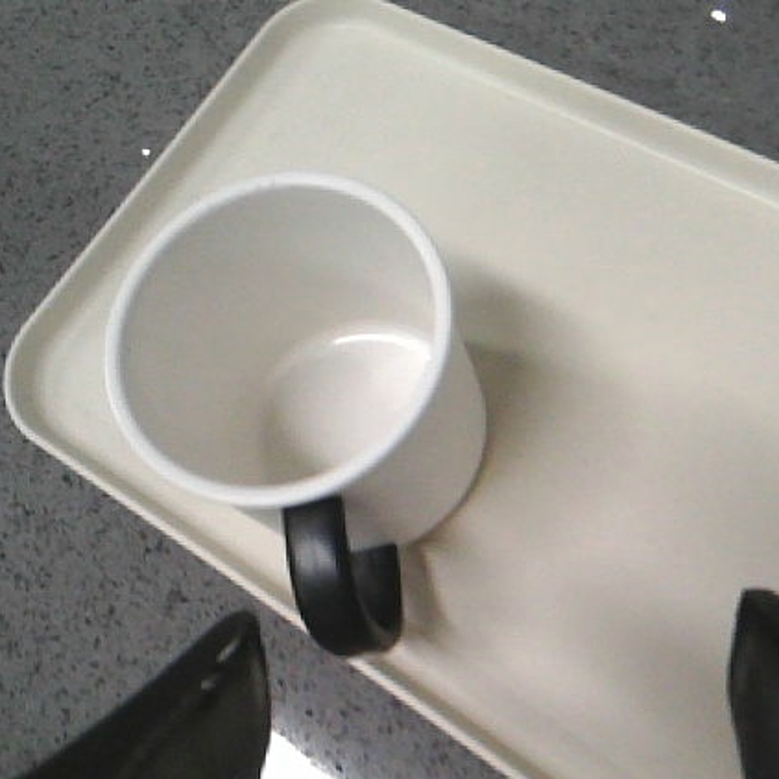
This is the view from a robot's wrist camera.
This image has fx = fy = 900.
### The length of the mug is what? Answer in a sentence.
It's about 0.117 m long.

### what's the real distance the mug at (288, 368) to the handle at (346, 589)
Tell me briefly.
Looks like 0.105 m.

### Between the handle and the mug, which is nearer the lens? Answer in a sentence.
Pretty sure it's the handle.

